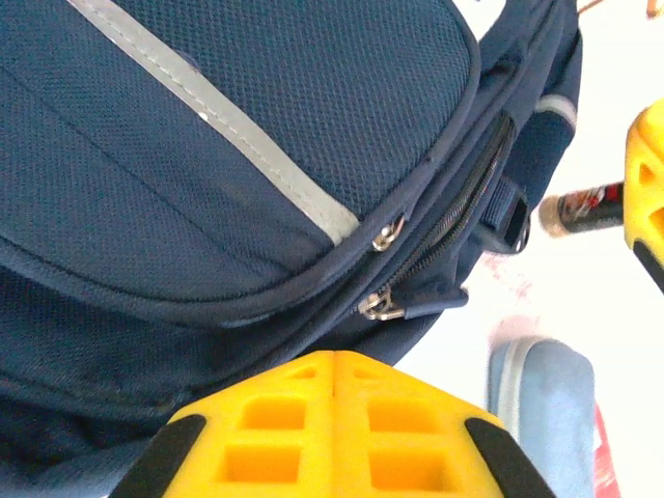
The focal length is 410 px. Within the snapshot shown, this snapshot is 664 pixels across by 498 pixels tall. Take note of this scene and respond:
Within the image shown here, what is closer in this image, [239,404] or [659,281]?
[239,404]

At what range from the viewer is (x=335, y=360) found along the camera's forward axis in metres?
0.084

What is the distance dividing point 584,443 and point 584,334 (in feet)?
0.386

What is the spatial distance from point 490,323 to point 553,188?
0.536ft

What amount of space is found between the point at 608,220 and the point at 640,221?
237mm

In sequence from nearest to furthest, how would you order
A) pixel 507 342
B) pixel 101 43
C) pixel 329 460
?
pixel 329 460 < pixel 101 43 < pixel 507 342

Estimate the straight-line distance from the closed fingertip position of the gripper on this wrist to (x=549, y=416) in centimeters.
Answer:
23.6

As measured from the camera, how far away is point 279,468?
6.0cm

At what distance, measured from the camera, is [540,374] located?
269 millimetres

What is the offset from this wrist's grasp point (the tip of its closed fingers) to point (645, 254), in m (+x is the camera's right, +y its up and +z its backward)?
(0.095, 0.027, -0.027)

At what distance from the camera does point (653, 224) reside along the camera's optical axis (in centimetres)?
11.7

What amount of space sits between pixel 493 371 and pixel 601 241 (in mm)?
226

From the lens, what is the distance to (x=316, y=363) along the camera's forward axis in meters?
0.083

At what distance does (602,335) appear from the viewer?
38.4 cm

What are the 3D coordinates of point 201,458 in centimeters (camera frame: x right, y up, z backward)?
(-1.7, -2.9, -5.4)

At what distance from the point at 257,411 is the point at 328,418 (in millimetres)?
15

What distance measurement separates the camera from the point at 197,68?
0.098 m

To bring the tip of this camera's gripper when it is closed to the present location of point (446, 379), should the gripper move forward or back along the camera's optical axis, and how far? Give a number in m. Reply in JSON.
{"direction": "forward", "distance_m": 0.174}

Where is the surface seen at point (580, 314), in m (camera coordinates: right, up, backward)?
(0.229, -0.062, -0.368)

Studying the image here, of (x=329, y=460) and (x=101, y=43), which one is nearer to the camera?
(x=329, y=460)

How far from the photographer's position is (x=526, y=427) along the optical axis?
0.262 meters

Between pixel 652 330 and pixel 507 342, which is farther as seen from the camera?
pixel 652 330

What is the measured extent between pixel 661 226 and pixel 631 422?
375 mm

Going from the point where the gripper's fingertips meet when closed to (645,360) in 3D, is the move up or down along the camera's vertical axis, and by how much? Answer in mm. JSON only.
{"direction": "down", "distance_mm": 90}

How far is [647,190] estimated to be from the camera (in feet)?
0.374

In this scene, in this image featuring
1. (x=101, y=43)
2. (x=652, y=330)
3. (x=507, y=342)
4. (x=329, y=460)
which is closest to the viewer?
(x=329, y=460)

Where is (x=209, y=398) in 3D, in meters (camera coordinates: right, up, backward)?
(-0.021, -0.026, -0.070)
